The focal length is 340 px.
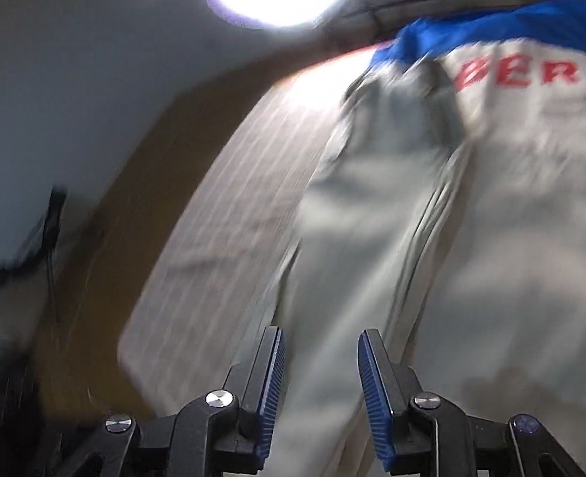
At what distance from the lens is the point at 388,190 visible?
27.6 cm

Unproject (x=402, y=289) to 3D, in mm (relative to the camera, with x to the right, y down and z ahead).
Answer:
(72, 34, 209)

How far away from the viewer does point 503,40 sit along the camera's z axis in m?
0.302

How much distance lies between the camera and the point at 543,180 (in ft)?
0.676

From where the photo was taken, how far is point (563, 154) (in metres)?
0.202

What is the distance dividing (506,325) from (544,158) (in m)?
0.150

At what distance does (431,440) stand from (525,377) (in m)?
0.144

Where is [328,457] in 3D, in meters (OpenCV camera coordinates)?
(0.021, 0.138, 0.176)

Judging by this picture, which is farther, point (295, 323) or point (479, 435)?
point (295, 323)

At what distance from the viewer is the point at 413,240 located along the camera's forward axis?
0.225 metres

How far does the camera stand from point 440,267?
0.221m

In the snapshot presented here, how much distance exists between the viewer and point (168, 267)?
1.658 feet

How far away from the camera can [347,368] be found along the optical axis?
0.680ft

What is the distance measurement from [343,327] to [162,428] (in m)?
0.178

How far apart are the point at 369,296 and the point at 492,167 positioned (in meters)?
0.156

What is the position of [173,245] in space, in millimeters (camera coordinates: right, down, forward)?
(-202, 11, 533)

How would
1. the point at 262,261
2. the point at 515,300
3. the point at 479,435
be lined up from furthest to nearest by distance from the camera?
1. the point at 262,261
2. the point at 515,300
3. the point at 479,435

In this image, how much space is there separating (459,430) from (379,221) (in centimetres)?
21.7

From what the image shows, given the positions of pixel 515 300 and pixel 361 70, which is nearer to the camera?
pixel 515 300

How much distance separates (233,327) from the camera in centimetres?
33.2

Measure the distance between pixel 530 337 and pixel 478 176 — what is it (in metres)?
0.143

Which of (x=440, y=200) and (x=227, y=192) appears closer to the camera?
(x=440, y=200)

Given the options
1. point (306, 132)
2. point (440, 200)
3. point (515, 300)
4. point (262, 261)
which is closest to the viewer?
point (515, 300)
